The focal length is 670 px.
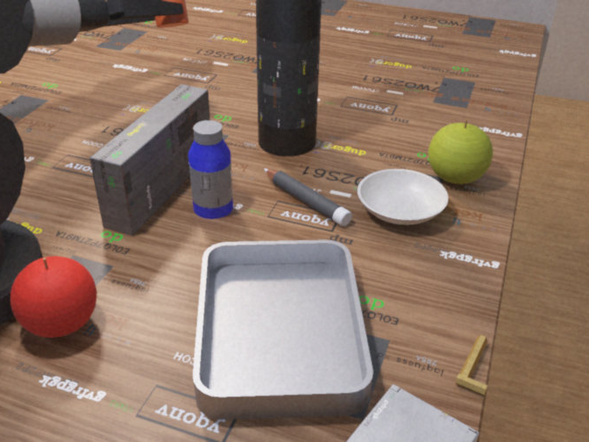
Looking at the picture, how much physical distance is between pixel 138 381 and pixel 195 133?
10.34 inches

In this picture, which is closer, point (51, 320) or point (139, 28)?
point (51, 320)

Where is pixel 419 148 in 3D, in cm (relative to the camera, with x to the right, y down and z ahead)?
(16.2, -9.4, 87.3)

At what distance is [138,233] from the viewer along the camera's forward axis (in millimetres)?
721

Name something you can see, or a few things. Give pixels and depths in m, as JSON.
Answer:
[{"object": "marker", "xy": [310, 197], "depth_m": 0.754}, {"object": "box", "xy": [148, 160], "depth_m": 0.711}, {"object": "tray", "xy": [280, 331], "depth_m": 0.605}, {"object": "bowl", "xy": [402, 196], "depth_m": 0.779}]

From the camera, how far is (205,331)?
1.978 ft

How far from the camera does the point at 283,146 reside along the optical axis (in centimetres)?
84.4

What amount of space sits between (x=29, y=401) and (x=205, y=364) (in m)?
0.145

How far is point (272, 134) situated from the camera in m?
0.839

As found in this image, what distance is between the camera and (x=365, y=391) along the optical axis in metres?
0.528

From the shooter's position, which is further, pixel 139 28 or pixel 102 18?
pixel 139 28

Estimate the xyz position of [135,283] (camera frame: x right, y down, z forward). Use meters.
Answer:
(-0.156, 0.062, 0.657)

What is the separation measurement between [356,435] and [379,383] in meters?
0.081

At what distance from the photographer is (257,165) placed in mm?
835

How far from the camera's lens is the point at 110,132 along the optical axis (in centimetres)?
89.5

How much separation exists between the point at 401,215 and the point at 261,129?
220mm

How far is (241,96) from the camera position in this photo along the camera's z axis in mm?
987
